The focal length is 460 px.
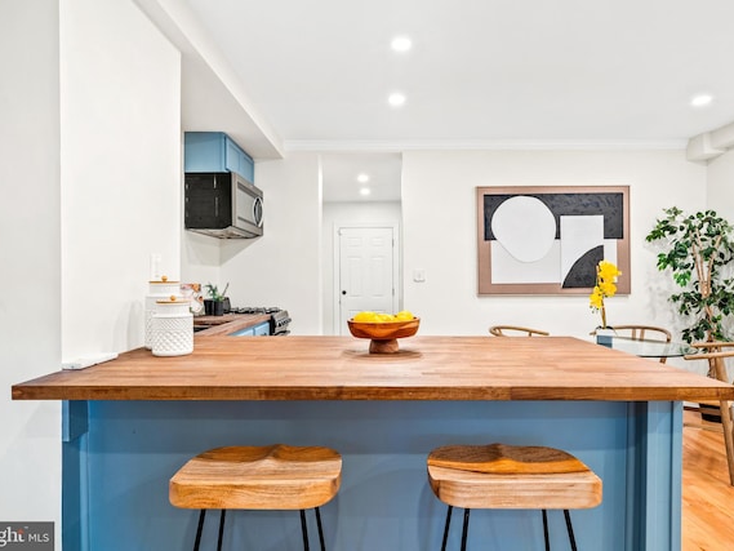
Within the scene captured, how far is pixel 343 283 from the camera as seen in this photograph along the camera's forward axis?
699 cm

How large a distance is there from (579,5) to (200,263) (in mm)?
3199

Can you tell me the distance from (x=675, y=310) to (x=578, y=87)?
2444 millimetres

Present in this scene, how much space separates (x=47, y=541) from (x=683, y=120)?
4582 mm

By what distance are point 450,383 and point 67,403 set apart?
1088 millimetres

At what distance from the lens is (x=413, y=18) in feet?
7.21

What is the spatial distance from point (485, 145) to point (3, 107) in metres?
3.56

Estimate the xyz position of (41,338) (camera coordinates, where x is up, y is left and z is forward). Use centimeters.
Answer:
(-20, 100, 145)

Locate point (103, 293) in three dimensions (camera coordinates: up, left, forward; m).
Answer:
(-0.06, 0.92, 1.64)

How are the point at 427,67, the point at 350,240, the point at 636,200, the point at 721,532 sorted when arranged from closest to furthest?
the point at 721,532 → the point at 427,67 → the point at 636,200 → the point at 350,240

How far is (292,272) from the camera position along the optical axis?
429cm

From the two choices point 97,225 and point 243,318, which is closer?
point 97,225

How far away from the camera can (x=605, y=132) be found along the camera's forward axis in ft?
12.7

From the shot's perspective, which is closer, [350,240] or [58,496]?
[58,496]

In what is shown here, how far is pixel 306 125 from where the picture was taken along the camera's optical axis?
3789mm

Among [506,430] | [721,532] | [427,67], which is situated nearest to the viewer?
[506,430]

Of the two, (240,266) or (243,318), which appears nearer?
(243,318)

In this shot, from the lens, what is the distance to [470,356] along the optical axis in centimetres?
158

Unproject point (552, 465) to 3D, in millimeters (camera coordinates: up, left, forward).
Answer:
(-491, -482, 1184)

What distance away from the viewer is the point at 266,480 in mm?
1091

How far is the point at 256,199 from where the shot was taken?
403 cm

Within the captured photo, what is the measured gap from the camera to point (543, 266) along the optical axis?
4.19m

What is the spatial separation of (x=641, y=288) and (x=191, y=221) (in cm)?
393
